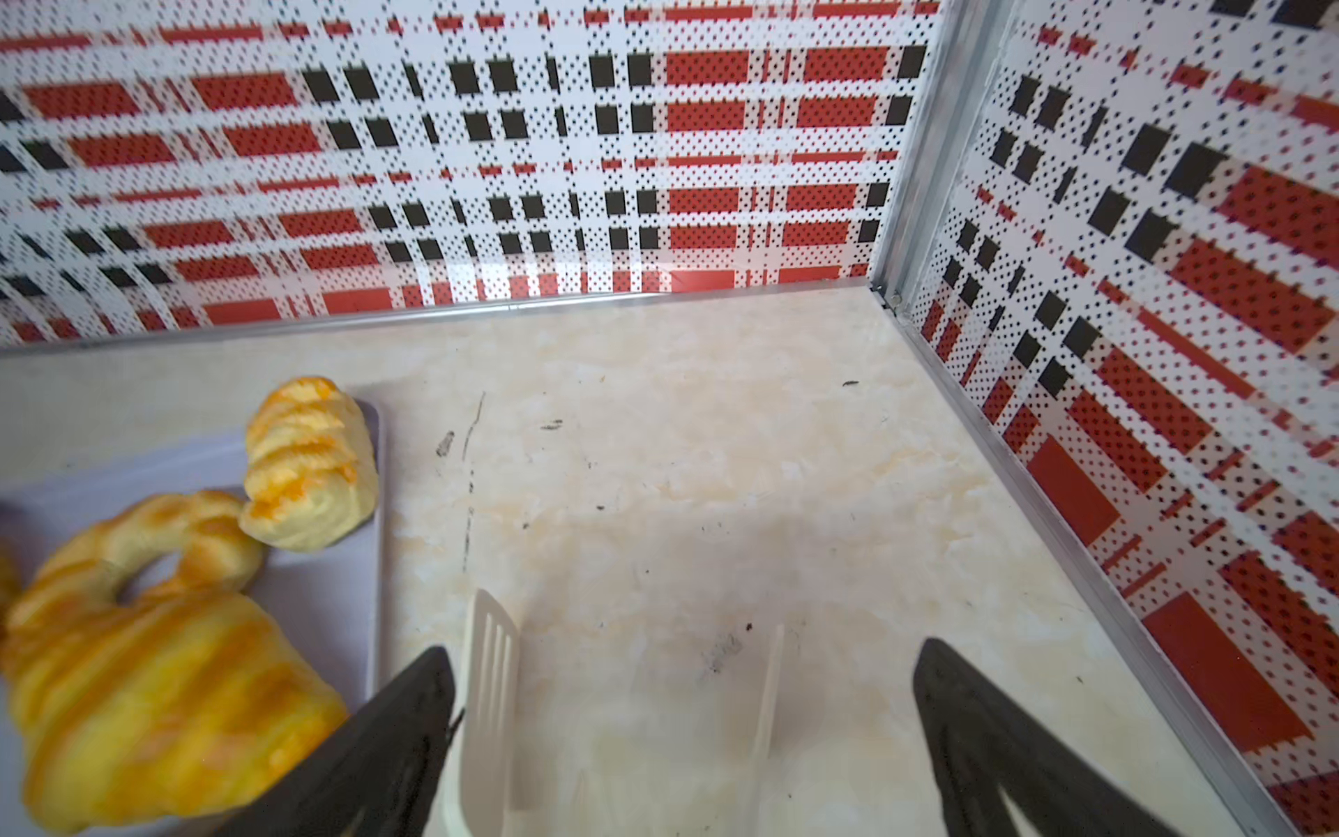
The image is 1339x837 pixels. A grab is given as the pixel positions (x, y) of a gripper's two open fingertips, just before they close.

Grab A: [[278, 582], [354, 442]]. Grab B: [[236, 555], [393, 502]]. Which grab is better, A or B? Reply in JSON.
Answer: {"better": "B", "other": "finger_hits_object"}

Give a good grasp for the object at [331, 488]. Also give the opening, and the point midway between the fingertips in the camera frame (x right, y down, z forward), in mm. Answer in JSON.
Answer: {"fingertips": [[237, 541], [394, 484]], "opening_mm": 81, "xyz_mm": [-207, 56, 269]}

